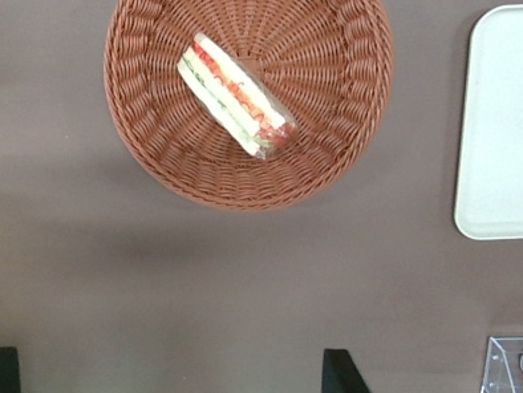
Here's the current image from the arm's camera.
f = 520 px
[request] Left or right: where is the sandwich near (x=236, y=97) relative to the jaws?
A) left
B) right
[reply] B)
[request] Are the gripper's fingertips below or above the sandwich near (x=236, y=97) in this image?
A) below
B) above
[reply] A)
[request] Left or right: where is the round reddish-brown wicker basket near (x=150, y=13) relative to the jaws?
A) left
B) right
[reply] A)
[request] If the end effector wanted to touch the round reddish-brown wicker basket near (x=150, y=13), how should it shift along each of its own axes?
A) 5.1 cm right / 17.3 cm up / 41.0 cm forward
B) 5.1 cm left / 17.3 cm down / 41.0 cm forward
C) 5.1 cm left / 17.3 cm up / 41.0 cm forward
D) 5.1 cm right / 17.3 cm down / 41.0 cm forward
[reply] C)
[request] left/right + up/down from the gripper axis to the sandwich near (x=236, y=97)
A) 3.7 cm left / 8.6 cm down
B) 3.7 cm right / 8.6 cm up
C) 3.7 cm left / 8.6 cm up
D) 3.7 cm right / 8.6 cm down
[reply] B)
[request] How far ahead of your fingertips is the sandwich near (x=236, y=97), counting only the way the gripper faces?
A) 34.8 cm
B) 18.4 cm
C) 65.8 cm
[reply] A)
